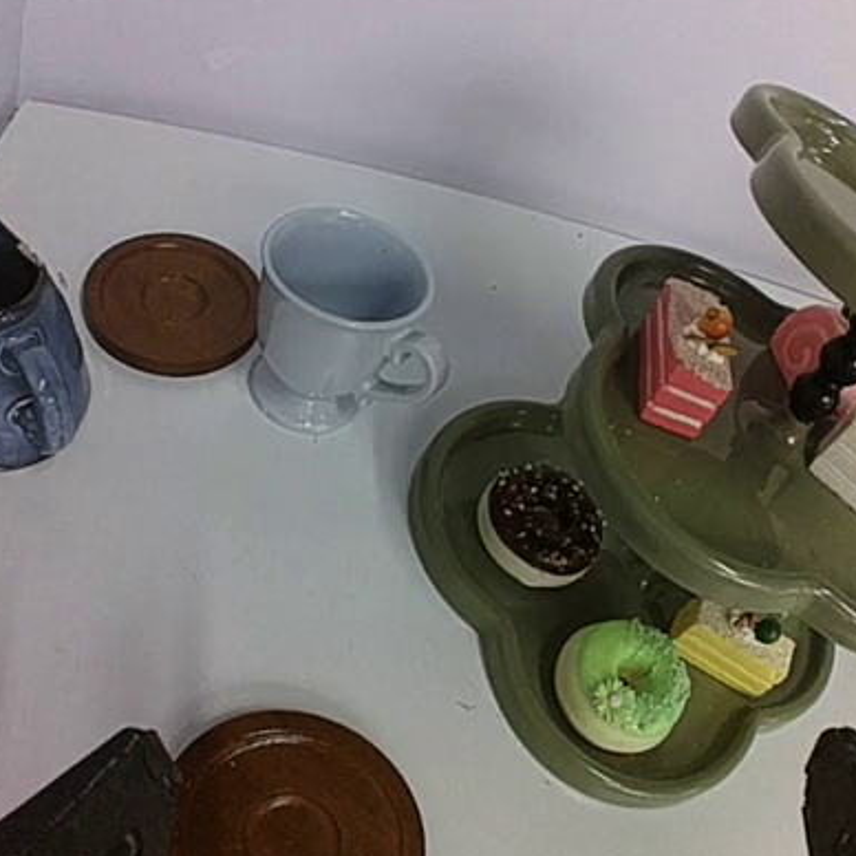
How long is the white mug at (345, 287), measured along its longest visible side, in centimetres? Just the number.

11

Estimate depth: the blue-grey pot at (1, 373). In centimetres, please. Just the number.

27

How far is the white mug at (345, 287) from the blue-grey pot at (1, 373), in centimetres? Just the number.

18

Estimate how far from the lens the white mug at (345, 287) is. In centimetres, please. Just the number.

39

